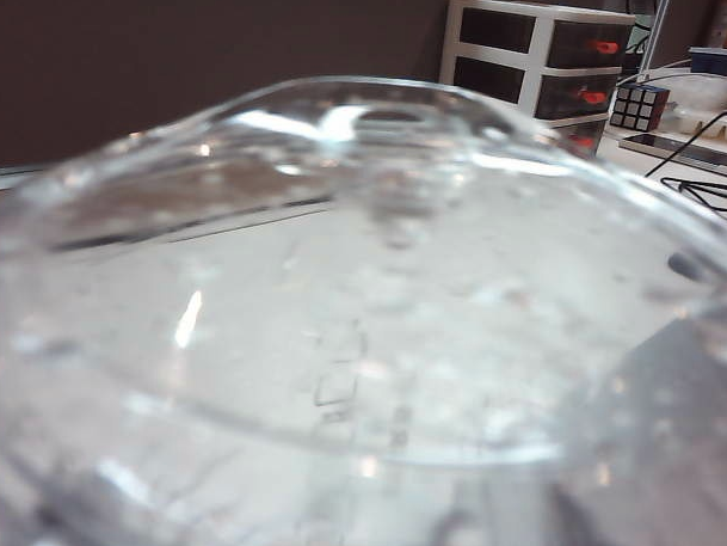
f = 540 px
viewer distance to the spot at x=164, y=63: 0.467 meters.
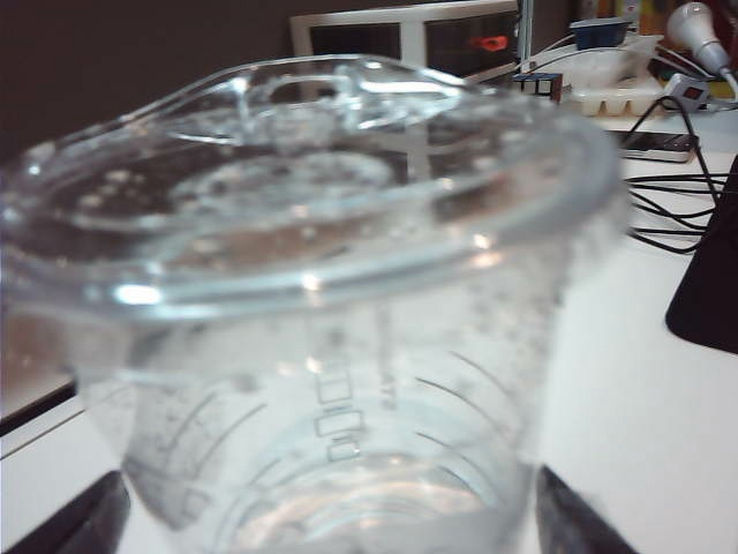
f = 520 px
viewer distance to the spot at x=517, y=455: 0.211 meters.
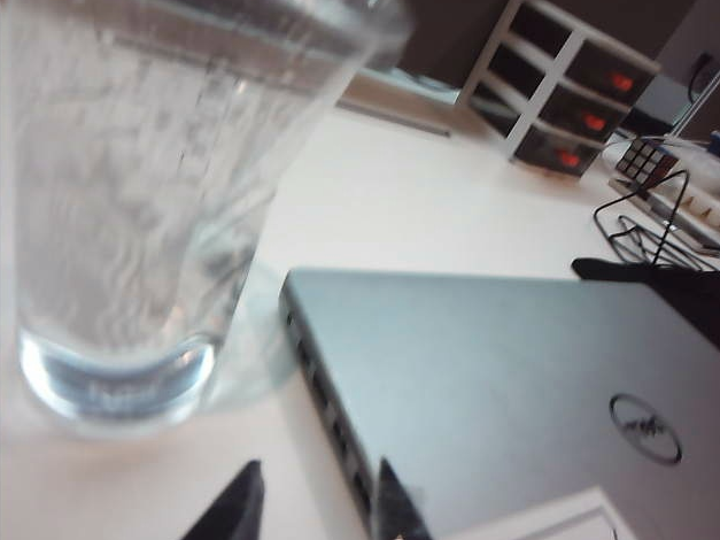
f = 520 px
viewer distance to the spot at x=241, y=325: 0.232 meters.
